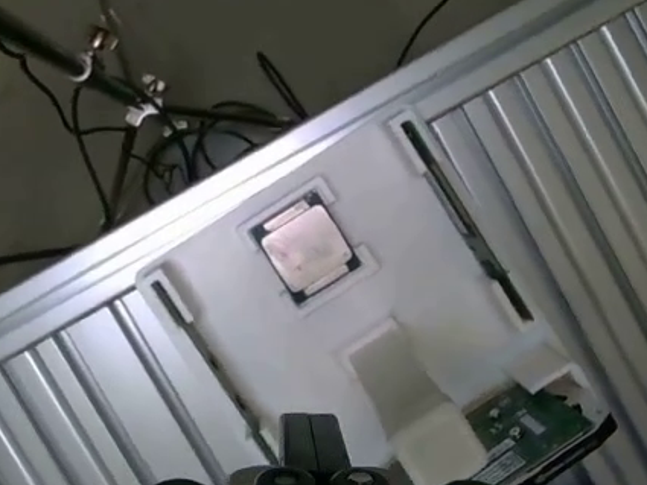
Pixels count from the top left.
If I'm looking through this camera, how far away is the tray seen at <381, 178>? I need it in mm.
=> 362mm
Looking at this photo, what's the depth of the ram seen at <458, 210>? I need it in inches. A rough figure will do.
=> 14in
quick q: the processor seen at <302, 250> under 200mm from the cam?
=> no
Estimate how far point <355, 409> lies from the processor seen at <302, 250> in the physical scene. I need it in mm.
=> 104mm
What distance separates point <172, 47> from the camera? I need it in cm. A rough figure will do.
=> 117cm
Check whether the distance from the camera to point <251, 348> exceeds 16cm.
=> yes
